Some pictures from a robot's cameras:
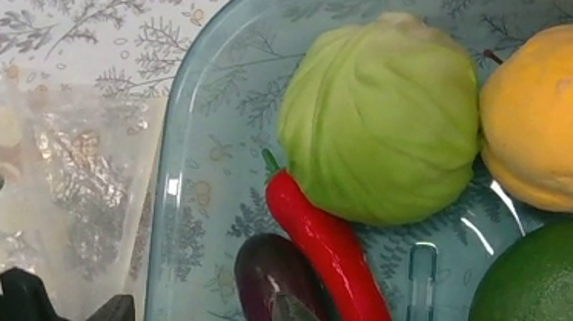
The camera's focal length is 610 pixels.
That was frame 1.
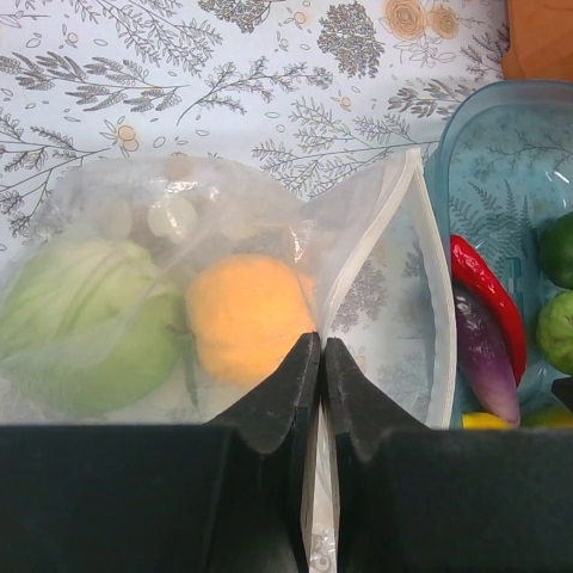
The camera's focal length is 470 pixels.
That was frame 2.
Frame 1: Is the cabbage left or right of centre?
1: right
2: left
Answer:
1
